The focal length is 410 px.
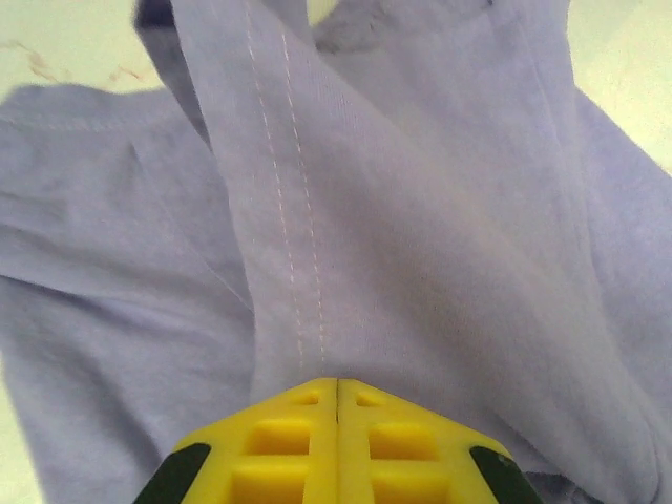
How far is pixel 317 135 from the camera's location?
0.087 meters

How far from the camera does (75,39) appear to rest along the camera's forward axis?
196 mm

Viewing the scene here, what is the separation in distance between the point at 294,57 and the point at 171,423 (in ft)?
0.375

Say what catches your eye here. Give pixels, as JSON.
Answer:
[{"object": "inside-out t-shirt", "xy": [420, 261]}]

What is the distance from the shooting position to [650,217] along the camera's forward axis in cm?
17.8

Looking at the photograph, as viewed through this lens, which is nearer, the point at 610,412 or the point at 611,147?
the point at 610,412

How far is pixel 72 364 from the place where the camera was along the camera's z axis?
135 mm

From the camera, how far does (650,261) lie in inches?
6.66

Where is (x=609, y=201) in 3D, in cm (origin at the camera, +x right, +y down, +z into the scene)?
(12.1, -2.2, 18.0)

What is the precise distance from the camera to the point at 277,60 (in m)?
0.081

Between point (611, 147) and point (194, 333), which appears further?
point (611, 147)

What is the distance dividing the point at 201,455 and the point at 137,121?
0.161 m

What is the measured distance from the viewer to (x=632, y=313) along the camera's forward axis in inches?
6.27

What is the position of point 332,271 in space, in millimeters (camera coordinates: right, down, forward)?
(0, 5, 97)

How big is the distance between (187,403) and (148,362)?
1.9 cm

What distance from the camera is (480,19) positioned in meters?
0.212

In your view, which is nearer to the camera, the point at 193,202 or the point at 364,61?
the point at 193,202

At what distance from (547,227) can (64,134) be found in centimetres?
20.0
